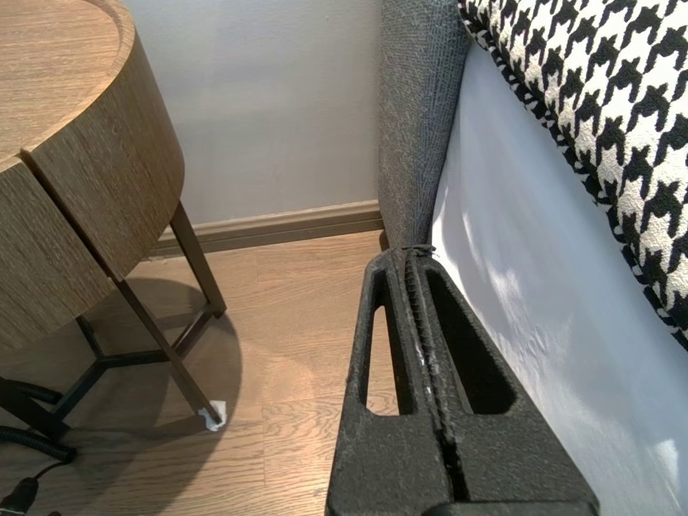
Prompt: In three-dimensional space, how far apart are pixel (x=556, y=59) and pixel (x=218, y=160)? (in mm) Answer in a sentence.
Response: The distance separating pixel (x=556, y=59) and pixel (x=218, y=160) is roughly 683 mm.

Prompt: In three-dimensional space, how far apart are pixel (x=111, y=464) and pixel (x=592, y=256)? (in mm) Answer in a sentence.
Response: The distance separating pixel (x=111, y=464) and pixel (x=592, y=256) is roughly 773 mm.

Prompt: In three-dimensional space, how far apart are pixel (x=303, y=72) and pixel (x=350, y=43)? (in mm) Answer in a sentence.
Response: The distance separating pixel (x=303, y=72) and pixel (x=350, y=43) is roughly 85 mm.

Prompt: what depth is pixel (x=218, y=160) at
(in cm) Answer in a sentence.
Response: Looking through the camera, pixel (x=218, y=160) is about 85.6 cm away.

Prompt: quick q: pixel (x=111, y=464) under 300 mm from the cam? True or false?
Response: false

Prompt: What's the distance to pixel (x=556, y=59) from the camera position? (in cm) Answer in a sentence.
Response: The distance between the lens and pixel (x=556, y=59) is 28.0 cm.

